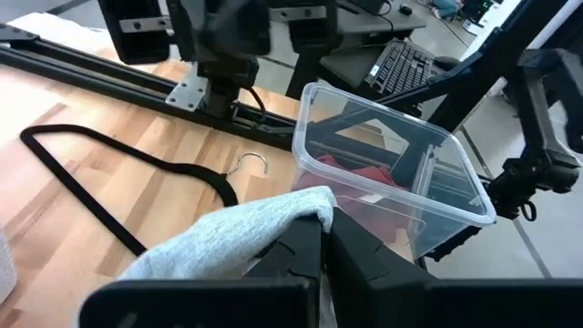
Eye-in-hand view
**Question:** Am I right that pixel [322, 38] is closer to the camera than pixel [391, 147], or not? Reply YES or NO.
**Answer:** YES

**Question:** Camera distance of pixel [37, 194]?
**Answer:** Approximately 0.339 m.

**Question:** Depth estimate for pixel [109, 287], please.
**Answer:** Estimated at 0.035 m.

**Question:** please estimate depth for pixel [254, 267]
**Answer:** That's 0.063 m.

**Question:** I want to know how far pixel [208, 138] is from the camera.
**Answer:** About 0.497 m.

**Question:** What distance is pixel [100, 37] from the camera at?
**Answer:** It's about 0.580 m away.

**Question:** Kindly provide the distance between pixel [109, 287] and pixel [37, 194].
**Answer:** Estimated: 0.410 m.

